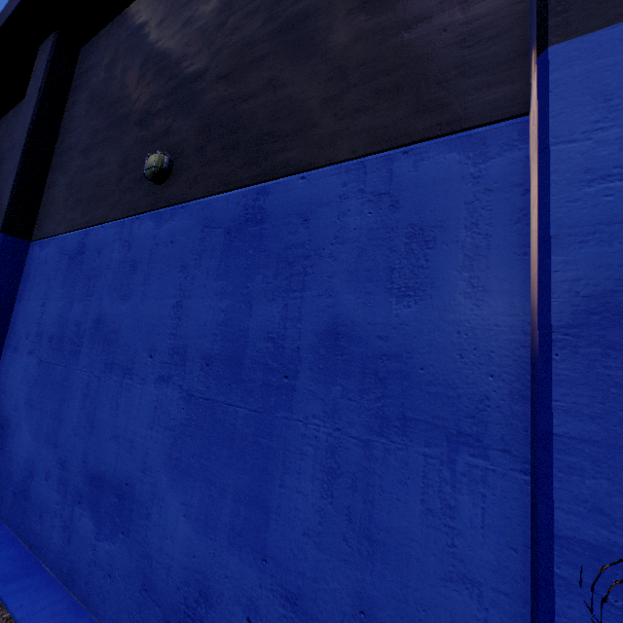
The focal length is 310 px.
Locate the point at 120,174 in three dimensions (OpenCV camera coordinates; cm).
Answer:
(-324, -232, 528)

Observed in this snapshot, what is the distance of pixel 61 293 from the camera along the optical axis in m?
5.57

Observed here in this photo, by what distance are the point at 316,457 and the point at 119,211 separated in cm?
491

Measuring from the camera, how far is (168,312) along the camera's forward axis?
3895mm

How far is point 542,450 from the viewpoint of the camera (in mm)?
1482

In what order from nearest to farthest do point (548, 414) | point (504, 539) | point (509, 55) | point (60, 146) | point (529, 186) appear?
point (548, 414), point (504, 539), point (529, 186), point (509, 55), point (60, 146)

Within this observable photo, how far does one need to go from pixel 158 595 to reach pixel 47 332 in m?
4.72

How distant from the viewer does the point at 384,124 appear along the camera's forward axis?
282 centimetres

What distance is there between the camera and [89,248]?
535 cm

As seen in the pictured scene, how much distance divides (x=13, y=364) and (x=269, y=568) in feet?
21.6

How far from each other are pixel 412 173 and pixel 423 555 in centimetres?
280

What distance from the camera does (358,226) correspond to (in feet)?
9.04

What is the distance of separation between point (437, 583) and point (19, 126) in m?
11.0

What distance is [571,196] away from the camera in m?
1.58

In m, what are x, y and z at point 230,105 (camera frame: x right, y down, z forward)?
(-1.06, -2.69, 4.06)

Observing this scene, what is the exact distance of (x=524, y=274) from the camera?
2.05 metres

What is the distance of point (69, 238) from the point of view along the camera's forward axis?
19.2ft

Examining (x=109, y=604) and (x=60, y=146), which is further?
(x=60, y=146)

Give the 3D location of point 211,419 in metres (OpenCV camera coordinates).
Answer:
(-1.03, 1.11, 3.20)

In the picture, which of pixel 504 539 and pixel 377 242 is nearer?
pixel 504 539

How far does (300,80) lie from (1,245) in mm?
7060

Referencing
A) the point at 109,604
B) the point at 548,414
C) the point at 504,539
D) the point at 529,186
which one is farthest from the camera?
the point at 109,604
